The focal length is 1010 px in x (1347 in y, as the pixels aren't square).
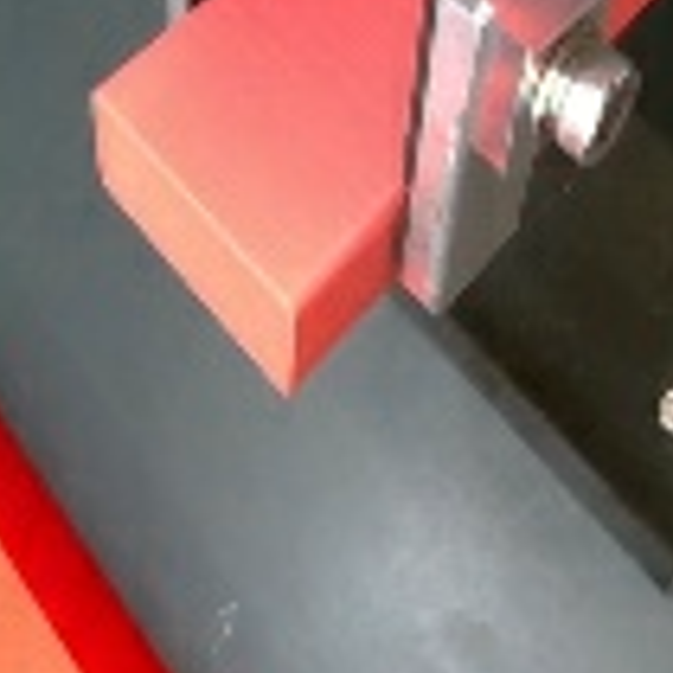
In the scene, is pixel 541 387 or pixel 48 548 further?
pixel 48 548

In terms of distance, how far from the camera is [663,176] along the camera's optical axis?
30.2 cm

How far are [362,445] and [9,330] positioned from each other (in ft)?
0.474

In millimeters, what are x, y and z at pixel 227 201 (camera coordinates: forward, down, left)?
(136, -14, 15)

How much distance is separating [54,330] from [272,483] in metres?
0.099

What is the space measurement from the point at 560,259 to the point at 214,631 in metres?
0.145

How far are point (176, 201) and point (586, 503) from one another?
0.465ft

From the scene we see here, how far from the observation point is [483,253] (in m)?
0.142

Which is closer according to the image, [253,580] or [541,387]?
[541,387]

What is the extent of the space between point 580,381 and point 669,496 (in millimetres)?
35

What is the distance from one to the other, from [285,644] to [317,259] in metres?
0.212

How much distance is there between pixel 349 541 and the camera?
32.6 centimetres

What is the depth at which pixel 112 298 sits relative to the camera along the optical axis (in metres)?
0.364

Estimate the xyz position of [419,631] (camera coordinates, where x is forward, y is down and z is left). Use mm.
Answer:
(315, 69, -25)

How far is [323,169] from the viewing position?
0.460 feet

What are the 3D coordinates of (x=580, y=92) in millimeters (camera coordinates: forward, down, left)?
(115, -21, -27)

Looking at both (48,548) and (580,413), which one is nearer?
(580,413)

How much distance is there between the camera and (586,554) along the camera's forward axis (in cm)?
30.2

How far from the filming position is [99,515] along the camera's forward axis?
1.166 feet

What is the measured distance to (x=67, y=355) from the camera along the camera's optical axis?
36.8cm

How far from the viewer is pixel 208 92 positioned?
144mm
